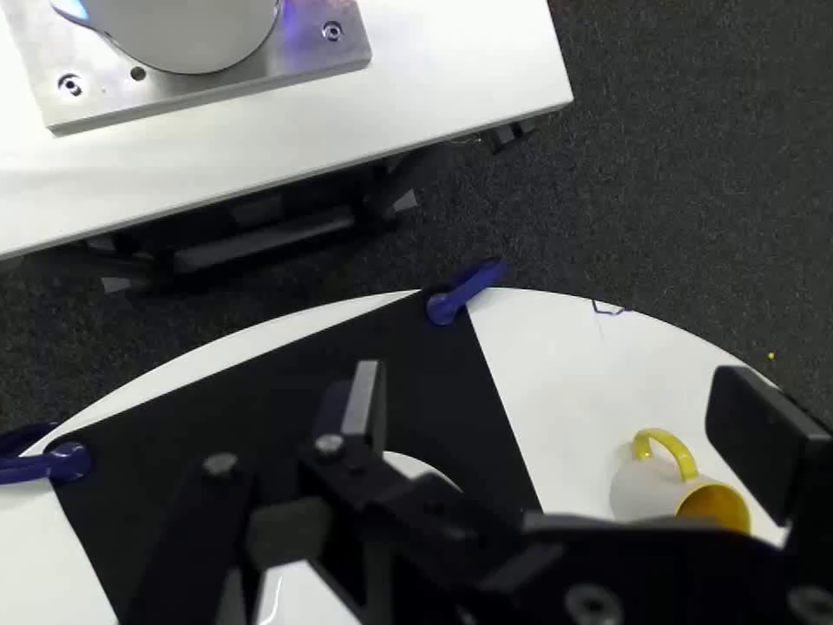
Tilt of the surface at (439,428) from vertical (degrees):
88
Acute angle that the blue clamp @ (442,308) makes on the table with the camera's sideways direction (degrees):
43
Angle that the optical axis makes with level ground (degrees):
77
